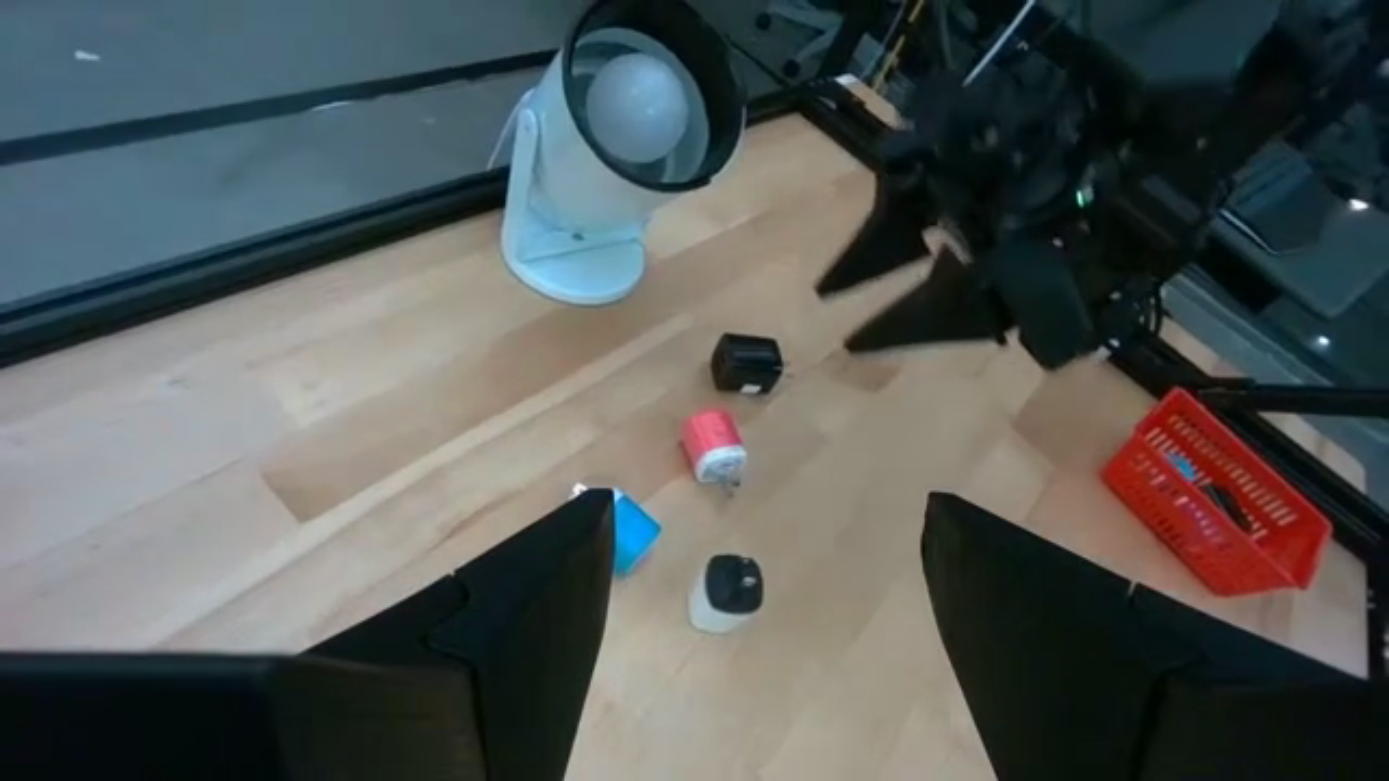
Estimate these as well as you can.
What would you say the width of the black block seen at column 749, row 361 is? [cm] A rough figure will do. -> I'd put it at 5 cm.
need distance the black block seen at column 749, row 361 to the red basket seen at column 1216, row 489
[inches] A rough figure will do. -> Estimated: 17 in.
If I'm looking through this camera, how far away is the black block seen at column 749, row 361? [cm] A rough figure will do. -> About 48 cm from the camera.
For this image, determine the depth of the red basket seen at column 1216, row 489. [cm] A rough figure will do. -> Depth: 59 cm.
